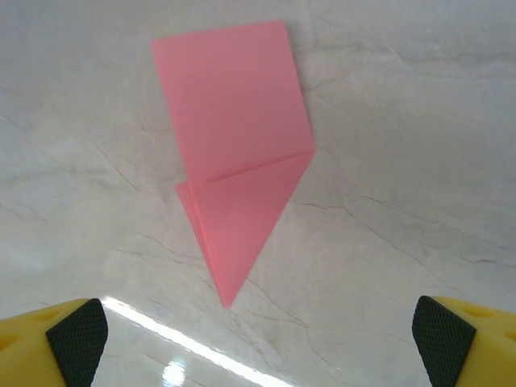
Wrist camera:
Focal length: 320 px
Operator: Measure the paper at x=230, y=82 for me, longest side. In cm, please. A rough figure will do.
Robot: That's around 16cm.
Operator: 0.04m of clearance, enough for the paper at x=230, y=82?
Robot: No
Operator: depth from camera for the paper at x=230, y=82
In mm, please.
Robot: 225mm.
